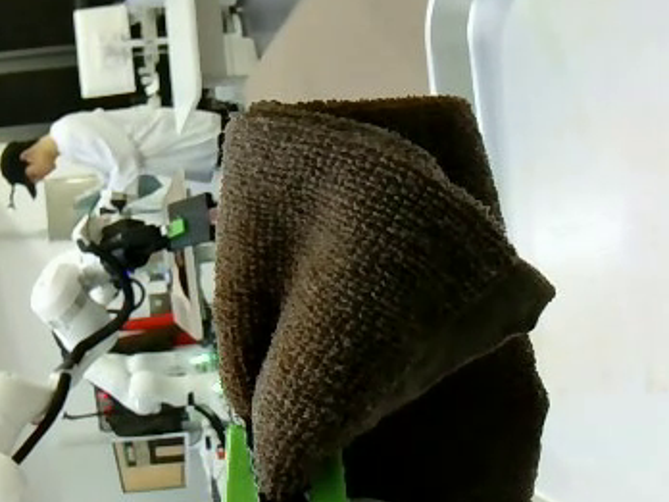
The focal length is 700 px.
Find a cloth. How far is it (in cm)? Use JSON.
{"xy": [379, 302], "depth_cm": 12.3}
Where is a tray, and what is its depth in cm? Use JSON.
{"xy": [623, 29], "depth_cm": 29.9}
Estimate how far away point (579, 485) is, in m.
0.368
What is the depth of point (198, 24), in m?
1.886
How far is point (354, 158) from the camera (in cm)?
13.0
